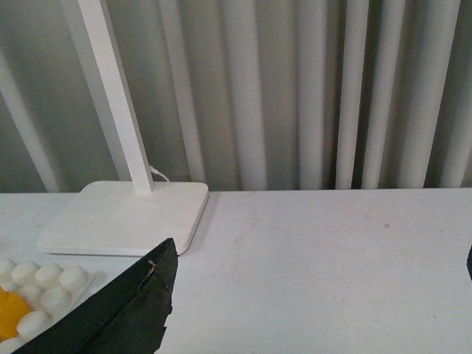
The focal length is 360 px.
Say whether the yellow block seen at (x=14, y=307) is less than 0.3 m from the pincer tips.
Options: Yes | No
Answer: No
